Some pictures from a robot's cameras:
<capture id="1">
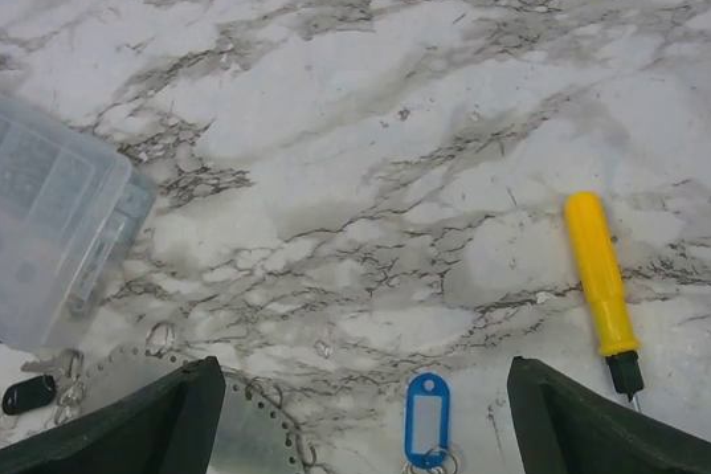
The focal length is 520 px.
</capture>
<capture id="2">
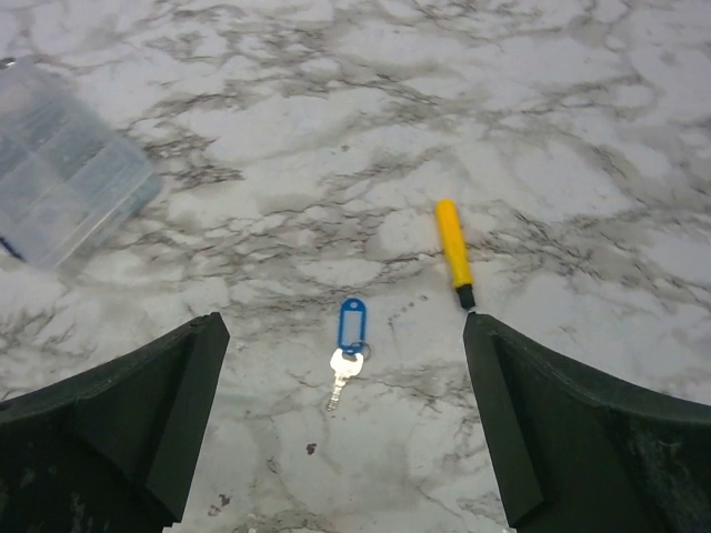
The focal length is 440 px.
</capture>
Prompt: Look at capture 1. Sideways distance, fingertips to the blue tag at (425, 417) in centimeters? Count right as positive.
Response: +2.8

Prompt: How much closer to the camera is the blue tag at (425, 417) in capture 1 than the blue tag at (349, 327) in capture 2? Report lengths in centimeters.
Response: 10.2

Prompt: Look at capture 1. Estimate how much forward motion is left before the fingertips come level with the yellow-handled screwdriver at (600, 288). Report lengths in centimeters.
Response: 8.2

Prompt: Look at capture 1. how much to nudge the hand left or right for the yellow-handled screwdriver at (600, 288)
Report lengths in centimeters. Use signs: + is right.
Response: +10.9

